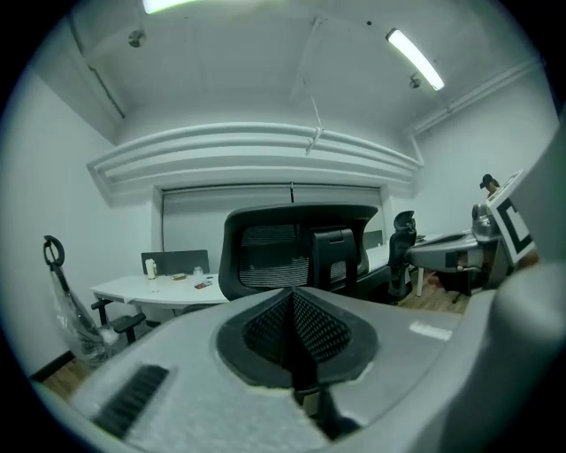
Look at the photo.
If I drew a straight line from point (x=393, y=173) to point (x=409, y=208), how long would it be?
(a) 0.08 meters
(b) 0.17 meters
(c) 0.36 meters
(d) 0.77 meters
d

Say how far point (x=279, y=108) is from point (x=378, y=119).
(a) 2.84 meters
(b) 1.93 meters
b

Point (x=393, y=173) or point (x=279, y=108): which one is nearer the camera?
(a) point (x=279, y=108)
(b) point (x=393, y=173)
a

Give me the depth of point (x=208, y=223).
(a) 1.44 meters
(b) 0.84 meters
a

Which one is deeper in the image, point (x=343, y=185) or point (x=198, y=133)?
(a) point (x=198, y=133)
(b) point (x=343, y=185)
b

